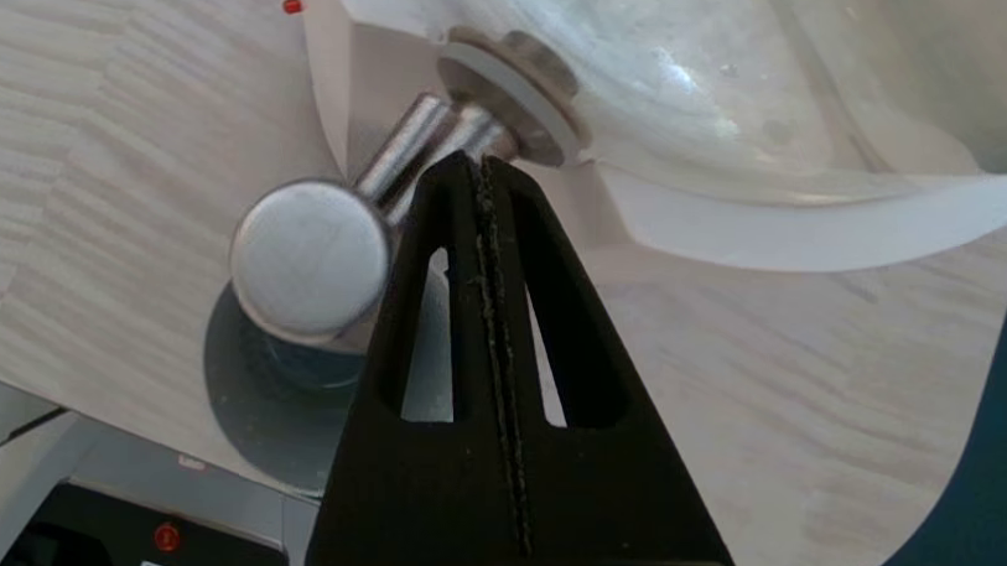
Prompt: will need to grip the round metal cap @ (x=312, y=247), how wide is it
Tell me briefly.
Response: About 2 cm, judging by the image.

